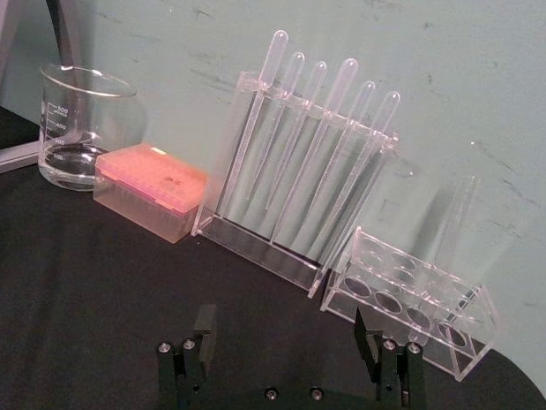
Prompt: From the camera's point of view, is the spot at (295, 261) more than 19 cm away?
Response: Yes

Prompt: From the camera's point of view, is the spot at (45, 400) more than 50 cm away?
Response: No

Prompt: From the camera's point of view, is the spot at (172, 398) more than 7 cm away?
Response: Yes

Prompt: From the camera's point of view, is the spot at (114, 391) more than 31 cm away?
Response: No

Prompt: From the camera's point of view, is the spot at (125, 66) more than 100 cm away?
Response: No

